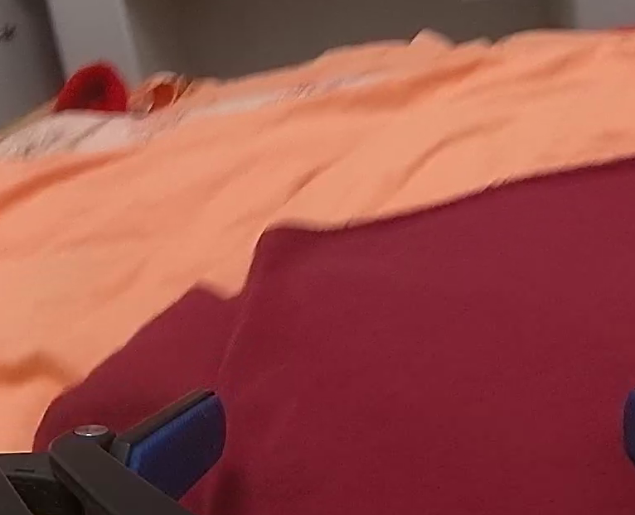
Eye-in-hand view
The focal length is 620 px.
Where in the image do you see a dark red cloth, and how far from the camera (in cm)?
(624,287), 21.9 centimetres
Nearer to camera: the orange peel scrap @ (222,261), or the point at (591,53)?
I can't find the orange peel scrap in this picture.
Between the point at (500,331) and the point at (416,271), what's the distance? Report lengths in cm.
6.0 centimetres or so.
